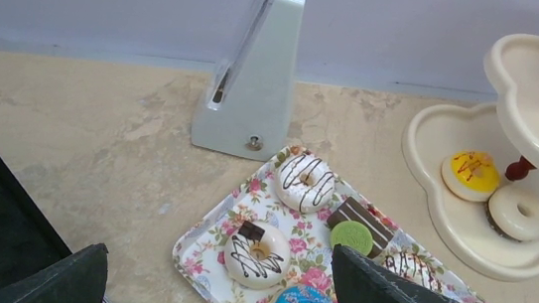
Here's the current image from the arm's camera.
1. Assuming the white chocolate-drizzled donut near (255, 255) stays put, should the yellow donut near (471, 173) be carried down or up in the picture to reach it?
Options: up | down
down
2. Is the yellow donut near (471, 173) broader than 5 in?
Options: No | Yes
No
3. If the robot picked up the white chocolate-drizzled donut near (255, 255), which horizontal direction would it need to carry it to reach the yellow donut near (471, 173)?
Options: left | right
right
